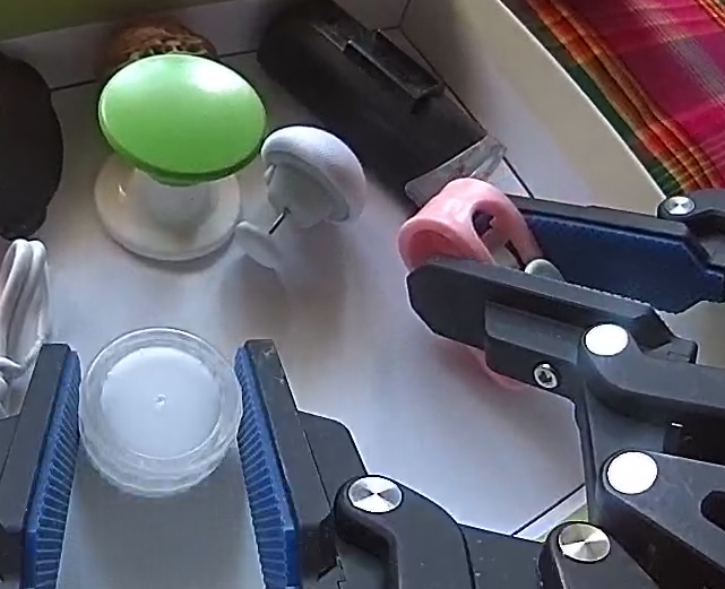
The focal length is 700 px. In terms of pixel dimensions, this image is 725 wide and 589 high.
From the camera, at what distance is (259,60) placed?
0.577 ft

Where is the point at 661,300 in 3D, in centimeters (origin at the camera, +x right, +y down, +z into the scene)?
(6.3, 0.3, 13.8)

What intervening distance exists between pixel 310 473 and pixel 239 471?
43mm

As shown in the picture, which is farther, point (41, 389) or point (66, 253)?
point (66, 253)

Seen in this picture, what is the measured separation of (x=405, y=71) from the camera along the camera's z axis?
0.546ft

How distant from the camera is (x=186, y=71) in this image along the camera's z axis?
0.132 metres

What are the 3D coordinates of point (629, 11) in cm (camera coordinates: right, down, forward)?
(12.7, -11.7, 28.0)

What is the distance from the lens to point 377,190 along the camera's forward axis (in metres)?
0.173

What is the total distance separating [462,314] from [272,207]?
0.048 metres

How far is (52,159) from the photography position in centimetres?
13.4

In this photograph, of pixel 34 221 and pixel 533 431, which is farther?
pixel 533 431

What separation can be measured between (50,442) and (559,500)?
110mm

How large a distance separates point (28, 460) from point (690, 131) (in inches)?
9.79

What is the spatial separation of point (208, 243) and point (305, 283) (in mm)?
23

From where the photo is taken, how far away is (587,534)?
0.270ft

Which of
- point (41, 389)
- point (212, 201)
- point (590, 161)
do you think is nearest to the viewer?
point (41, 389)

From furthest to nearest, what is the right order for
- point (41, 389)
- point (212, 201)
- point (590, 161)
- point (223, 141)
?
point (590, 161)
point (212, 201)
point (223, 141)
point (41, 389)

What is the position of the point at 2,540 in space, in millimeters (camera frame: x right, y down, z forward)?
(-39, 30, 70)

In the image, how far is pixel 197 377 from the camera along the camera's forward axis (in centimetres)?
11.3

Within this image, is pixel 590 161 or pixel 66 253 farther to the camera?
pixel 590 161

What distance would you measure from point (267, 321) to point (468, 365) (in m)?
0.047

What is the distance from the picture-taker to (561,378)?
0.119 metres

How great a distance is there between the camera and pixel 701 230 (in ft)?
0.435
